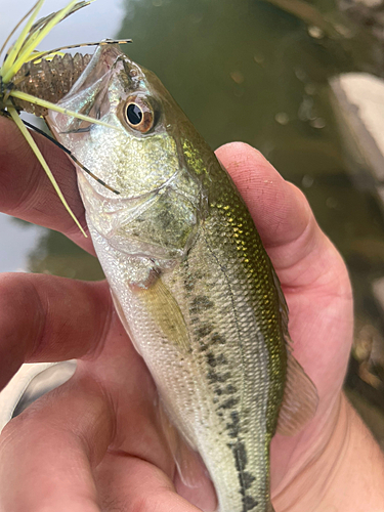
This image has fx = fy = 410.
Q: What is the depth value of the black bass near [183, 270], in cm? Roughly is fine. Leave out the unit.
A: 9
Q: Point [271, 342] — depth, in cm? Roughly is fine. Leave out the unit.
A: 11
Q: Can you tell how far point [194, 199] is from the camera, in cm? Roughly is fine. Leave out the unit.
A: 9
Q: Along the viewing direction, how far away is point [50, 331], in cm? Roughly is fine. Leave out the unit.
A: 10
Q: distance camera point [141, 118]
Give it in cm. Roughly is fine. Leave out the unit.
A: 9
Q: Between the black bass near [183, 270] and point [271, 342], how far is it, in cm? Roughly is fine. Leave out the unit.
A: 3
